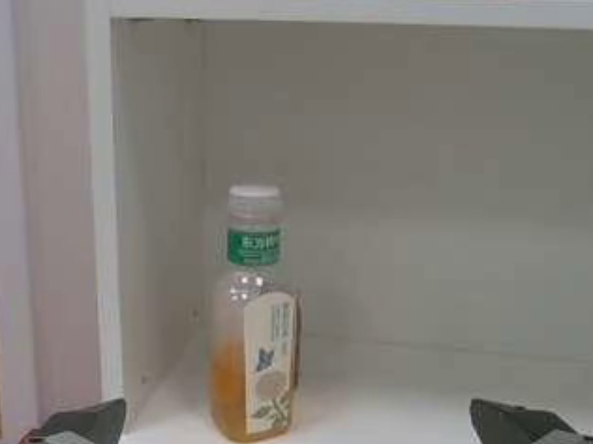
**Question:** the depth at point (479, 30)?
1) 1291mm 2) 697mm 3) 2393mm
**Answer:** 2) 697mm

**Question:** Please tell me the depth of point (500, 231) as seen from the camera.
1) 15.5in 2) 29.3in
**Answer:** 2) 29.3in

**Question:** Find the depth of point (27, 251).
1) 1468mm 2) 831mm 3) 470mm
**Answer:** 2) 831mm

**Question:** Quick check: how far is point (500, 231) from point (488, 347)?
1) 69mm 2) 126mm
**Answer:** 2) 126mm

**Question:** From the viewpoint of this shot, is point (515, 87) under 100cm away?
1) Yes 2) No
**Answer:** 1) Yes

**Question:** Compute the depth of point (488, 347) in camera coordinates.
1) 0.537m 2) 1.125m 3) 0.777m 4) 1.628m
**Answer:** 3) 0.777m

